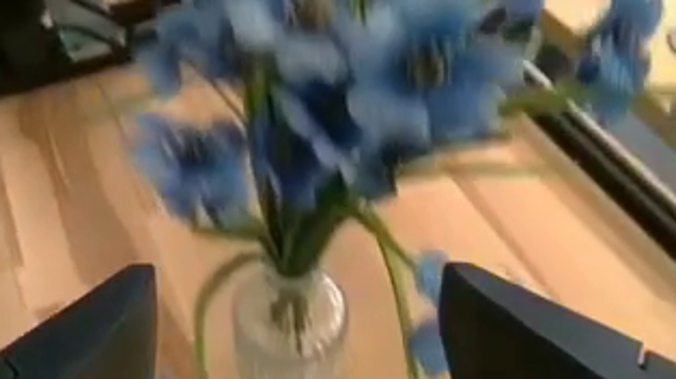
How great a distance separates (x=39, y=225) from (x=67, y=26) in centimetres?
20.8

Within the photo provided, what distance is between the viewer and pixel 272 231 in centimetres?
28.0

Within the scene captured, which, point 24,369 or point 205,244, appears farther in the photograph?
point 205,244

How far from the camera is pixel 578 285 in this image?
0.49 meters

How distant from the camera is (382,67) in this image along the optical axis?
0.14 metres

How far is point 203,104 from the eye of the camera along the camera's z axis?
0.58 meters

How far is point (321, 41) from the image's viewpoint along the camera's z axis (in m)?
0.15

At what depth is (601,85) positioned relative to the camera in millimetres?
186

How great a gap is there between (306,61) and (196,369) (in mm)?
308

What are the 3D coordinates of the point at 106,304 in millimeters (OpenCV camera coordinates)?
(-29, 14, 85)

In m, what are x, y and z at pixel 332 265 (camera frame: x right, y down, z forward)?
(-0.005, 0.052, 0.482)

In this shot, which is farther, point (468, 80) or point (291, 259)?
point (291, 259)

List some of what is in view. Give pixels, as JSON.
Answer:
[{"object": "clear ribbed glass vase", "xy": [289, 349]}]

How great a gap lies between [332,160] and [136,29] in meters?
0.51

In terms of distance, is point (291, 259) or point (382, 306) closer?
point (291, 259)

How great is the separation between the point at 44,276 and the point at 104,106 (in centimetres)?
17.6

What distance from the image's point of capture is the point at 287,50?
0.16 metres

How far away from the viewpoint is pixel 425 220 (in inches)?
20.27
